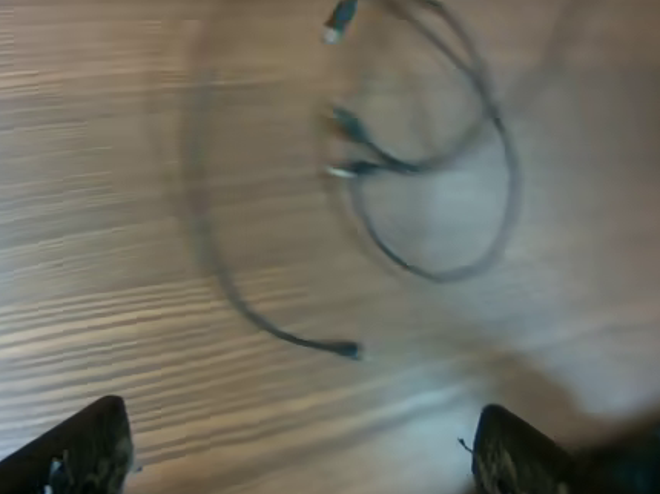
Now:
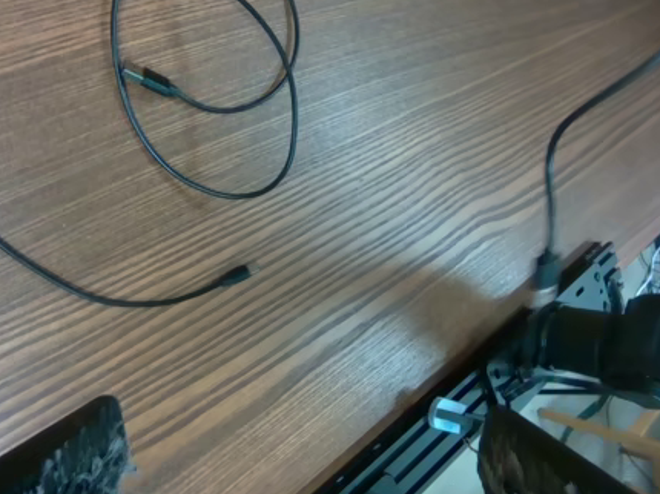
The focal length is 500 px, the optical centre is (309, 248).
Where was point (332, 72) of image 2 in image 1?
[499, 152]
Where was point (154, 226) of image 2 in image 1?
[307, 244]
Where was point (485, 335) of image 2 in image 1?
[574, 447]
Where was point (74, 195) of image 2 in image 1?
[252, 199]
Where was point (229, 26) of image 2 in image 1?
[422, 88]
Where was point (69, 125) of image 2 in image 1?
[268, 139]
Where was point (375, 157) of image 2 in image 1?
[516, 240]
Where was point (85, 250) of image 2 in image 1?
[246, 248]
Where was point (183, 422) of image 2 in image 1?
[275, 428]
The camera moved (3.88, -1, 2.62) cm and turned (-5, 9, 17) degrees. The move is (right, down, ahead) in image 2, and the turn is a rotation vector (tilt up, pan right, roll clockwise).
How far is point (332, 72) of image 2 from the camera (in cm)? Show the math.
Match in image 1: (499, 152)
Lens distortion: small
With the camera's turn undone = (499, 152) rotated by (5, -9, -17) degrees = (377, 72)
Parallax in x = 377 − 332 = 45 px
Pixels from centre = 377 − 309 = 68 px
Depth = (focal length × move right − pixels from centre × move ahead) / parallax = (500 × 3.88 − 68 × 2.62) / 45 = (1940 − 178.16) / 45 = 1761.84 / 45 = 39.2 cm
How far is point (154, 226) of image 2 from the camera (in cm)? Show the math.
Match in image 1: (307, 244)
Lens distortion: small
With the camera's turn undone = (307, 244) rotated by (5, -9, -17) degrees = (221, 213)
Parallax in x = 221 − 154 = 67 px
Pixels from centre = 221 − 309 = -88 px
Depth = (focal length × move right − pixels from centre × move ahead) / parallax = (500 × 3.88 − (-88) × 2.62) / 67 = (1940 − (-230.56)) / 67 = 2170.56 / 67 = 32.4 cm
